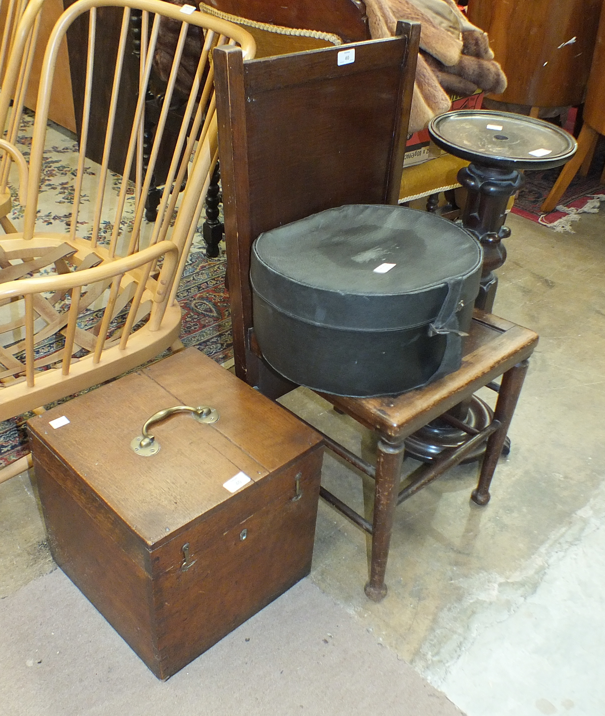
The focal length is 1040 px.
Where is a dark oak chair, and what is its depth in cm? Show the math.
Position in the image: (321, 169)
Opposite edges: (282, 57), (385, 590)
Size in pixels = sqrt((385 - 282)^2 + (590 - 57)^2) = 543 px
True size: about 92.1 cm
Distance = focal length * true size / size in pixels = 1040 * 92.1 / 543 = 176.4 cm
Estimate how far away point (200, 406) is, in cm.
175.5
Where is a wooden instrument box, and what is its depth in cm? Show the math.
Position in the image: (177, 503)
Opposite edges: (132, 374), (226, 631)
Size in pixels = sqrt((226 - 132)^2 + (631 - 374)^2) = 274 px
True size: about 44.4 cm
Distance = focal length * true size / size in pixels = 1040 * 44.4 / 274 = 168.5 cm
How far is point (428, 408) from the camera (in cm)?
164.6
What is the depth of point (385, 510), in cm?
171.6
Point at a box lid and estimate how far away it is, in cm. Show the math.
Position in the image: (178, 438)
Opposite edges: (36, 436), (318, 434)
Size in pixels = sqrt((318 - 36)^2 + (436 - 434)^2) = 282 px
True size: about 45.7 cm
Distance = focal length * true size / size in pixels = 1040 * 45.7 / 282 = 168.5 cm
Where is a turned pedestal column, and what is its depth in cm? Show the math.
Position in the image: (488, 228)
Opposite edges: (448, 448), (505, 113)
Size in pixels = sqrt((505 - 448)^2 + (448 - 113)^2) = 340 px
True size: about 63.4 cm
Distance = focal length * true size / size in pixels = 1040 * 63.4 / 340 = 193.9 cm
